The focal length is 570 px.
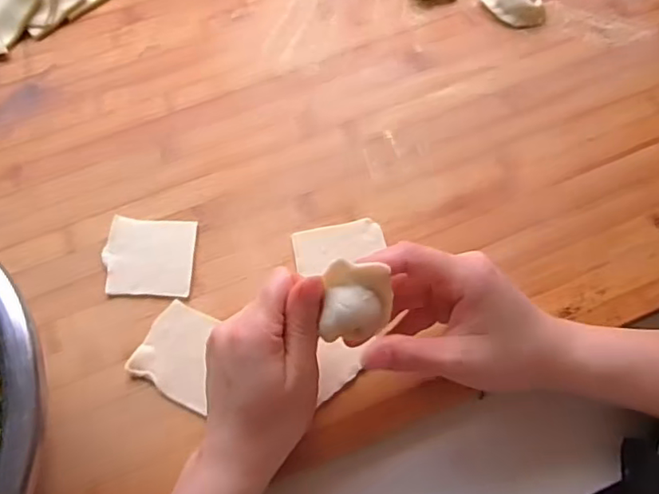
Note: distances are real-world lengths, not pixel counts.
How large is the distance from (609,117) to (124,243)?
0.361 metres

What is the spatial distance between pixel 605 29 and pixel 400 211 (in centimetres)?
23.2

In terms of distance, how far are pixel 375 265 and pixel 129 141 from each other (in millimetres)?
239

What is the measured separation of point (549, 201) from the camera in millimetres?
387

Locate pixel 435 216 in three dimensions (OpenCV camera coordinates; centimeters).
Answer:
(7.4, -2.1, 39.8)

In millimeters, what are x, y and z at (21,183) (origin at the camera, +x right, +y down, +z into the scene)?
(-221, -45, 417)

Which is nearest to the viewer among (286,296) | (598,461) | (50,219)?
(286,296)

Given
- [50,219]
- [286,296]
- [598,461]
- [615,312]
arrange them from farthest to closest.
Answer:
[50,219] → [615,312] → [598,461] → [286,296]

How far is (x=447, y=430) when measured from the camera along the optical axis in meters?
0.343

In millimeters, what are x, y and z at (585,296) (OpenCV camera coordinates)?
(167, 32, 367)

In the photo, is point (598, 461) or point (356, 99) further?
point (356, 99)

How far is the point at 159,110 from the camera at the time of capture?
0.442 metres

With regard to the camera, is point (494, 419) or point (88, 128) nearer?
point (494, 419)

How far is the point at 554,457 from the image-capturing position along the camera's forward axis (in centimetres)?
33.0

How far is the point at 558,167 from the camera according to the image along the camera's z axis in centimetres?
39.7

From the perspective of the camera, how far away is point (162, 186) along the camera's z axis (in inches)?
16.43

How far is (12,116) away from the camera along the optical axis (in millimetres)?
449

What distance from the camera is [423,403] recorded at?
346 millimetres

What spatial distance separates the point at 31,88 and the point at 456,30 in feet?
1.121

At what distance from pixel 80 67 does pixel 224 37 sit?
0.388 feet

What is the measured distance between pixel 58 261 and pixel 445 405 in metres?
0.273

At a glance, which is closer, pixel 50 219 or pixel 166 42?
pixel 50 219

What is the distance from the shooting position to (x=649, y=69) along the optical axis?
1.411 ft
